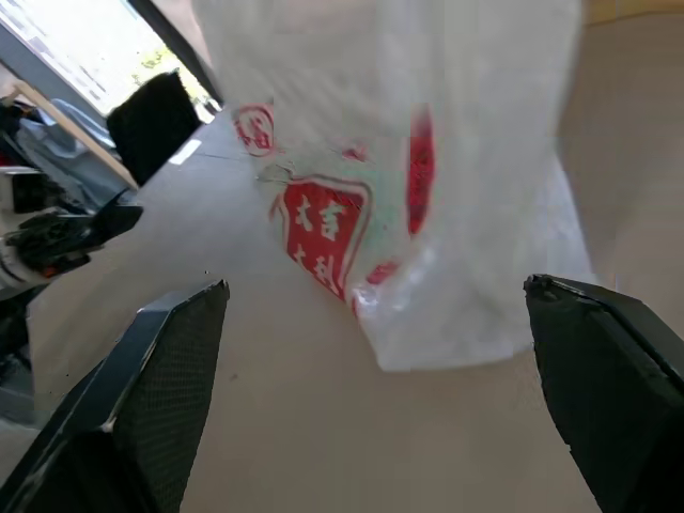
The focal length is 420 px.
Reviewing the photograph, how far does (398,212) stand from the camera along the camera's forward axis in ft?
0.722

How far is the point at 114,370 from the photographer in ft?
0.207

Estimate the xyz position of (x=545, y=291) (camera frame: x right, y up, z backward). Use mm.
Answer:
(46, -8, -93)

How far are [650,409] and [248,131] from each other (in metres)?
0.281

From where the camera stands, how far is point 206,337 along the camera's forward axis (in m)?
0.088

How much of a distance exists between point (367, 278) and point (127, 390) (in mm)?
187

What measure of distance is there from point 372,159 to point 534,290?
0.485 feet

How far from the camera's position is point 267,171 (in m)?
0.299

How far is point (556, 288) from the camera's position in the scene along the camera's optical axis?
0.088 m

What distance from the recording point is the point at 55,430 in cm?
5.7

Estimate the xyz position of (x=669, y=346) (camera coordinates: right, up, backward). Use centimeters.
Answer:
(5.1, -1.4, -6.4)

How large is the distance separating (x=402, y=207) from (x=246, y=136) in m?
0.142

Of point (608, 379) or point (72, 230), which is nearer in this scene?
point (608, 379)

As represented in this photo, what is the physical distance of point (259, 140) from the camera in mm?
293

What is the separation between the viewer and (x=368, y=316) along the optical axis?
8.46 inches

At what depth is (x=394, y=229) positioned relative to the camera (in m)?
0.223

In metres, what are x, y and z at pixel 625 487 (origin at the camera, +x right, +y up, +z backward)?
(0.045, -0.036, -0.065)

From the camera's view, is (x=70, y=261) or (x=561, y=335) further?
(x=70, y=261)

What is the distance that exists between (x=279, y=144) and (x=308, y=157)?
2.7 cm

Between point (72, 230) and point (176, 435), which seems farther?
point (72, 230)

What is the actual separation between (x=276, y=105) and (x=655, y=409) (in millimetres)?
252
